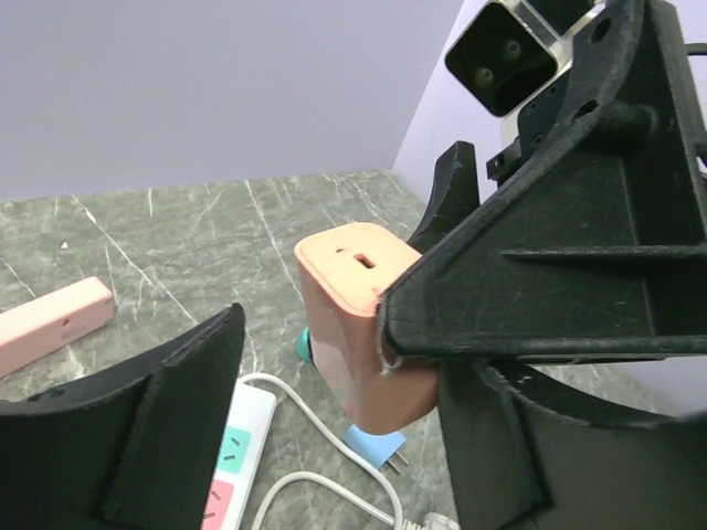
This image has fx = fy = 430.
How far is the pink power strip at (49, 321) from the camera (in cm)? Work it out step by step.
Real span: about 4.5 cm
Edges: (38, 298), (61, 346)
Apparent span = sqrt((61 - 38)^2 + (346 - 298)^2) = 53 px
Depth = focal length * real span / apparent span = 430 * 4.5 / 53 = 36.5 cm
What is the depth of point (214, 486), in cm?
30.5
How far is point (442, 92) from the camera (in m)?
0.803
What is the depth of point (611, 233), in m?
0.110
